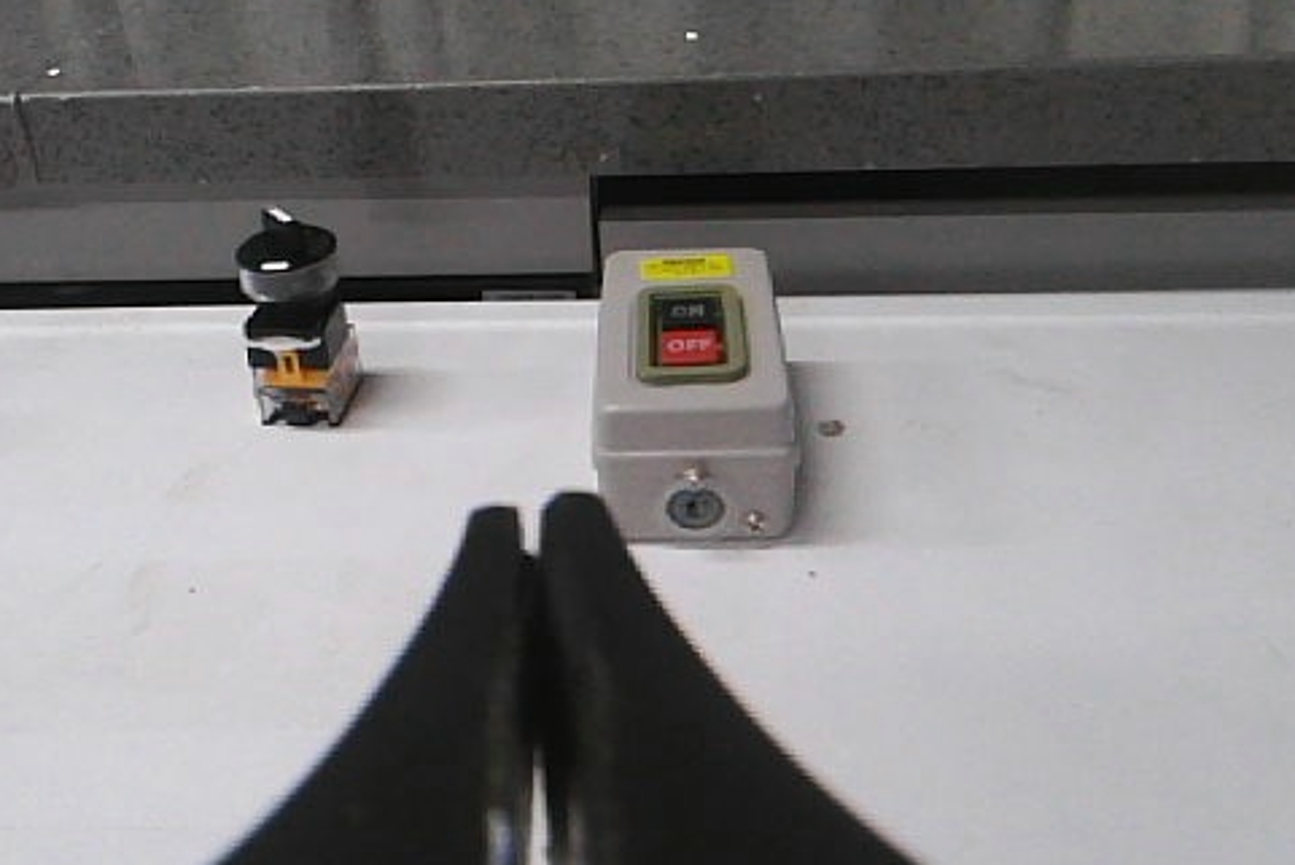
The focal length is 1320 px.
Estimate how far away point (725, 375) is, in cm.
38.3
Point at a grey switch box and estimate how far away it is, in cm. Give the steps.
Position in the image: (690, 378)
Edge pixels: (596, 394), (790, 394)
Size in pixels = 790 - 596 = 194 px
True size: about 5.5 cm
Distance = focal length * true size / size in pixels = 1320 * 5.5 / 194 = 37.4 cm
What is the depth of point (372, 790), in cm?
7.1
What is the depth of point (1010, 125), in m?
0.47
